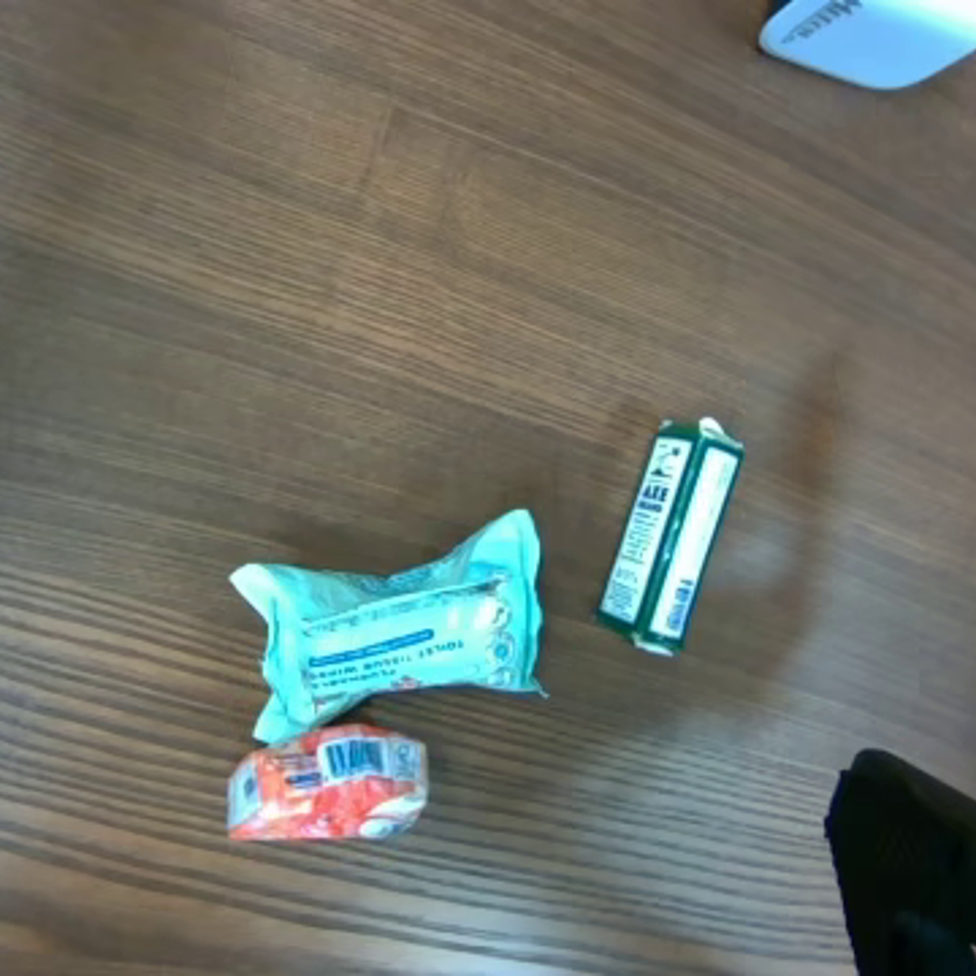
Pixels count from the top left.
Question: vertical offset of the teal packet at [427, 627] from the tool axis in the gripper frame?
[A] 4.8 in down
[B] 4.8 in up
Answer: [A]

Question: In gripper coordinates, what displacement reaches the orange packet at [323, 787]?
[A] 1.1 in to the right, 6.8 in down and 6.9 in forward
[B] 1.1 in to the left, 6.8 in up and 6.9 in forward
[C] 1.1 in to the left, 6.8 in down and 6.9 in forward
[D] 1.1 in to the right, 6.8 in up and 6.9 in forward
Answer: [C]

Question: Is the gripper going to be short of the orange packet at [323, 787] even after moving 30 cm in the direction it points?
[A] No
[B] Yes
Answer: [A]

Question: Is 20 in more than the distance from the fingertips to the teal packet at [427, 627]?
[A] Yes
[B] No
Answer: [A]

